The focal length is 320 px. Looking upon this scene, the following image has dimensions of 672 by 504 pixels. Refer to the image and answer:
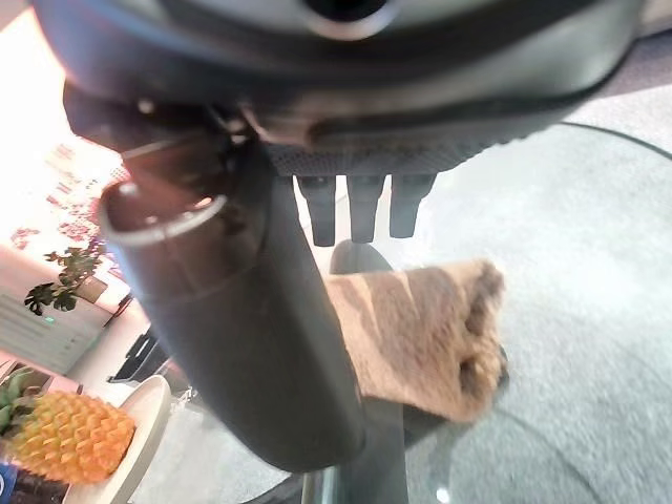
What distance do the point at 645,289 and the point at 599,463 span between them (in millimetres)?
257

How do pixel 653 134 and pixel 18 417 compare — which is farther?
pixel 653 134

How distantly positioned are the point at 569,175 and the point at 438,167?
2.554ft

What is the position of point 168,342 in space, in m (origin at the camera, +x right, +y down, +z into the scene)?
(-0.034, 0.016, 0.065)

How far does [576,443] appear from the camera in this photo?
1.271 feet

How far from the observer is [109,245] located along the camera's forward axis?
0.178 feet

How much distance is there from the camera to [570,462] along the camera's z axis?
37.9 centimetres

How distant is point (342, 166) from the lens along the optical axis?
6.9cm

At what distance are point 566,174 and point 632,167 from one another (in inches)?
4.32

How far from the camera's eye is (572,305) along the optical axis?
502 millimetres

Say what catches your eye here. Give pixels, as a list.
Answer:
- white plate (143, 425)
- pineapple (65, 436)
- cloth (421, 330)

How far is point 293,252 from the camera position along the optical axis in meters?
0.067

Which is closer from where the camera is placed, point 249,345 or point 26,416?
point 249,345

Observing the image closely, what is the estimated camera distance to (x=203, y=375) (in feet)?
0.226

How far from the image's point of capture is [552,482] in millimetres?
379

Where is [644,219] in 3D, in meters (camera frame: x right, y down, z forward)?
(0.511, -0.069, 0.517)

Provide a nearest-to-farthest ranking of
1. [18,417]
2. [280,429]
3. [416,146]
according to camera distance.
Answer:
[416,146], [280,429], [18,417]

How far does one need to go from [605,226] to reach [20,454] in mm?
879
